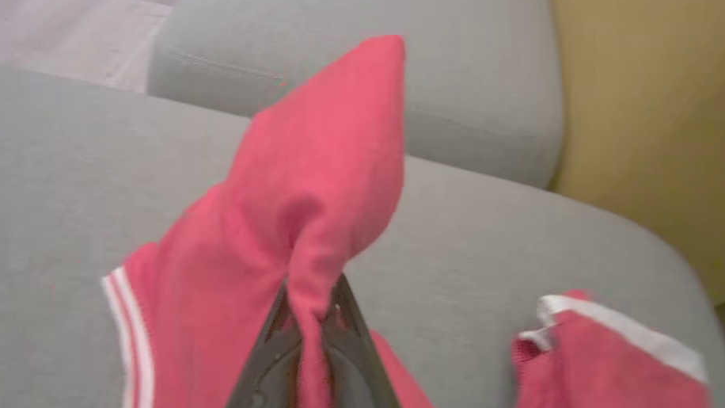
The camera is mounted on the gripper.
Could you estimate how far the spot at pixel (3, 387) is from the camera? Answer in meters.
about 0.190m

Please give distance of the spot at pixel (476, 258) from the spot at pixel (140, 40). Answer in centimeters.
about 109.7cm

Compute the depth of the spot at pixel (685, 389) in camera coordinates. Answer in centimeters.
about 26.8cm

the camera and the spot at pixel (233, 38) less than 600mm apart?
yes

